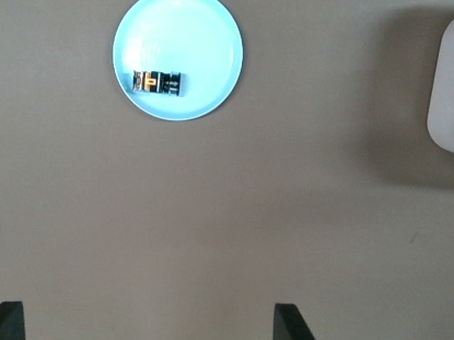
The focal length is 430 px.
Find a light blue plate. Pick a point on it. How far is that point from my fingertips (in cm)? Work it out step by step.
Where the fingertips would meet: pixel (148, 326), depth: about 16.4 cm
Light blue plate: pixel (177, 31), depth: about 60.9 cm
Ahead = object depth - fingertip depth = 60.9 - 16.4 = 44.5 cm
Right of the fingertips: about 1.4 cm
Down from the fingertips: about -25.7 cm
Straight-line distance = sqrt(ahead^2 + right^2 + down^2) = sqrt(44.5^2 + 1.4^2 + (-25.7)^2) = 51.4 cm
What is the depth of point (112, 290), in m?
0.694
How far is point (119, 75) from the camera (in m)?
0.614
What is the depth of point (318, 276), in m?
0.667
